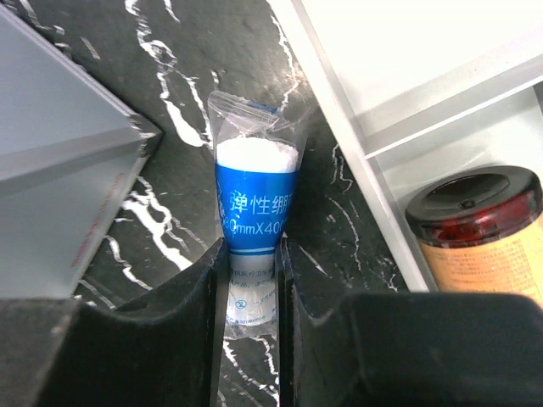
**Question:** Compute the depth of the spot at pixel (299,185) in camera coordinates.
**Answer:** About 16.4 centimetres

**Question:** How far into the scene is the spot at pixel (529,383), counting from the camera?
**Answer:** About 2.9 centimetres

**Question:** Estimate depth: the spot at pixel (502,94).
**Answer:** About 10.2 centimetres

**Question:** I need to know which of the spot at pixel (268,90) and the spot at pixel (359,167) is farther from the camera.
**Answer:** The spot at pixel (268,90)

